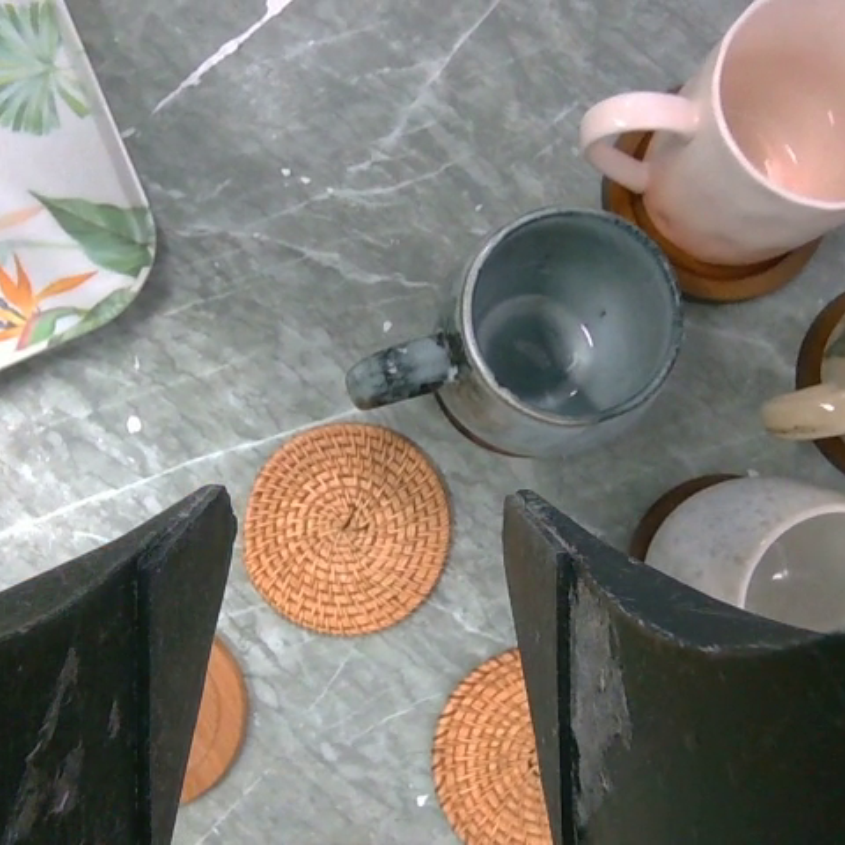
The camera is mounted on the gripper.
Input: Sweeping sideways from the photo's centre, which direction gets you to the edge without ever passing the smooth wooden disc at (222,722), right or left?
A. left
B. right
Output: B
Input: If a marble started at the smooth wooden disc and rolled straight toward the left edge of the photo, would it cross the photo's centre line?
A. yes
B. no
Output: B
